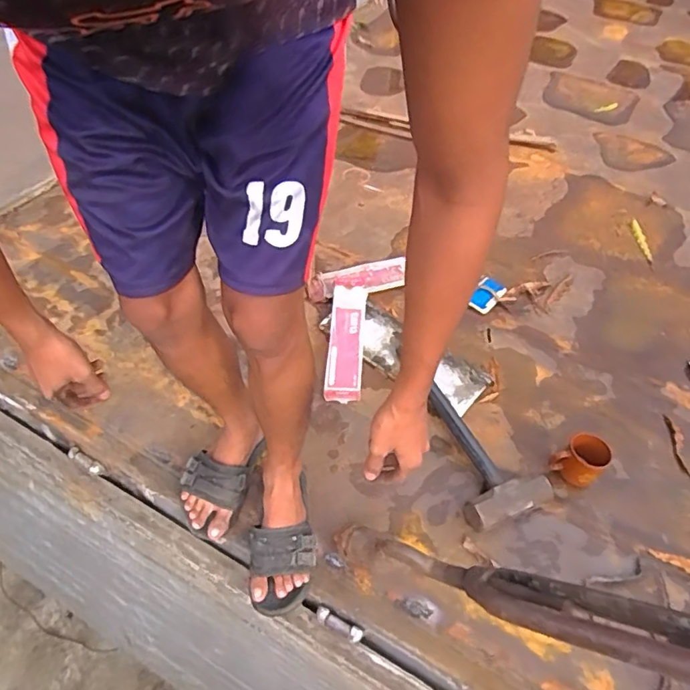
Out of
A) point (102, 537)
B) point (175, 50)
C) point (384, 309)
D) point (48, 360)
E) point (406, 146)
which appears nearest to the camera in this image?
point (175, 50)

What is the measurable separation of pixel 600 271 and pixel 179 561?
122.0 centimetres

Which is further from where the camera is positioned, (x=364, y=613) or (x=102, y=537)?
(x=102, y=537)

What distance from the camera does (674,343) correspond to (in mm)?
1250

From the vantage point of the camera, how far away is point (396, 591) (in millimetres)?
884

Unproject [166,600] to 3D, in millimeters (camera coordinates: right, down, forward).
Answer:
(-373, 533, 1087)

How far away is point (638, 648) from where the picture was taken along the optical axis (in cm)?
55.3

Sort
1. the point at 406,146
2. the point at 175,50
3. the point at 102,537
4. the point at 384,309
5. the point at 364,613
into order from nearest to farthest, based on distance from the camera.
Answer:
the point at 175,50 → the point at 364,613 → the point at 102,537 → the point at 384,309 → the point at 406,146

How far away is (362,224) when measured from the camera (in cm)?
147.2

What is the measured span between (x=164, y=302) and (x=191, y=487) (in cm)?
46.0

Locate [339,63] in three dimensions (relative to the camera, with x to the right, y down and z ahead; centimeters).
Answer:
(-0.5, -26.3, 48.6)

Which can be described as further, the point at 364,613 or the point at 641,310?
the point at 641,310

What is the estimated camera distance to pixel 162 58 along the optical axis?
1.458 ft

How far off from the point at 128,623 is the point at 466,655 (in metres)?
0.90

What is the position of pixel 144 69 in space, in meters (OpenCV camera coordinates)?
(-0.177, -0.242, 0.459)

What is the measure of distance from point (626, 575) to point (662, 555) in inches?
3.50

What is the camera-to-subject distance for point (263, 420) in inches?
30.33

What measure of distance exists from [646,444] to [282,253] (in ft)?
3.04

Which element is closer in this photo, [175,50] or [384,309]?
[175,50]

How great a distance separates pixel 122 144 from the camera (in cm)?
48.9

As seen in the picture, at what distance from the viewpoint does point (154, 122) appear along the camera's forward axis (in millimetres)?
500

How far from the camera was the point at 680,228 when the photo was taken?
1.52 m

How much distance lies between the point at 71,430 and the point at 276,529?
1.581ft
